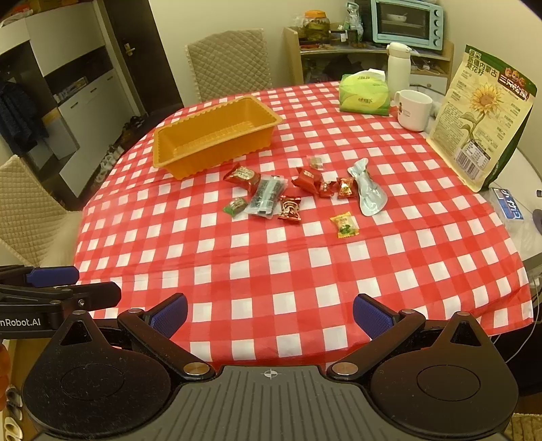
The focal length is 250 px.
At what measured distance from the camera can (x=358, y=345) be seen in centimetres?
26.5

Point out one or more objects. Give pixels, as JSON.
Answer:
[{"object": "empty orange plastic tray", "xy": [216, 135]}]

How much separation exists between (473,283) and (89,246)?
2.272 ft

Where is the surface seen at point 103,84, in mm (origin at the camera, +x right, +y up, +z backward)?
(-1896, 1702, -2032)

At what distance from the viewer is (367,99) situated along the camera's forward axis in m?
0.53

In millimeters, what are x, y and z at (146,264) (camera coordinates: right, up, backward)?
(-203, -48, -378)

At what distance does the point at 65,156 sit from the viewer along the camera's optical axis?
176.7cm

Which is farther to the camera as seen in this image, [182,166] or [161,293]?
[182,166]

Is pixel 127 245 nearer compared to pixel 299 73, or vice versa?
pixel 127 245

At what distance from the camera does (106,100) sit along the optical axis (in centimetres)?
213.2

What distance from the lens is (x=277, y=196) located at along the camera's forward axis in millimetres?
410

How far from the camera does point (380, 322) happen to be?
0.10 m

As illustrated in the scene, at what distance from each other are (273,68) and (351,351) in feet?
5.17

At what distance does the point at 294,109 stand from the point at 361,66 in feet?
3.32

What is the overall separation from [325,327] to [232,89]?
1.35 meters

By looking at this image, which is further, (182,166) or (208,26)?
(208,26)

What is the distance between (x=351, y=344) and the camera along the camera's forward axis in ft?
0.87

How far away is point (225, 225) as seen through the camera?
0.41 meters
